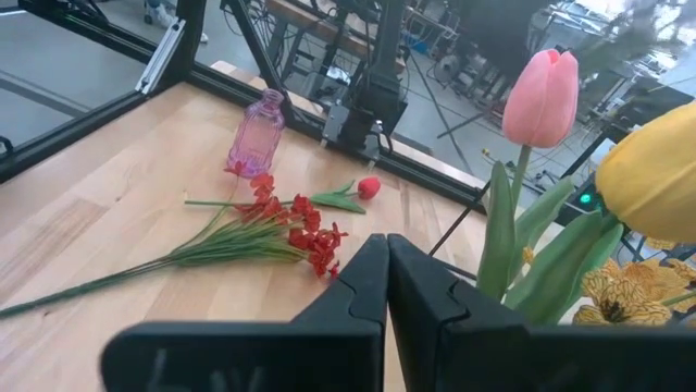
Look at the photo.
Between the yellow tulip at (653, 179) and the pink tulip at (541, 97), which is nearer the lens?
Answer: the yellow tulip
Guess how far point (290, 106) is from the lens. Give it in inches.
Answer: roughly 27.6 in
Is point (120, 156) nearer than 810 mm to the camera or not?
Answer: yes
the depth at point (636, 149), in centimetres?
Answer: roughly 9.9 cm
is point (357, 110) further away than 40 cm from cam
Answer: yes
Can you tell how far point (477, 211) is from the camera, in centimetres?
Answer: roughly 78.8 cm
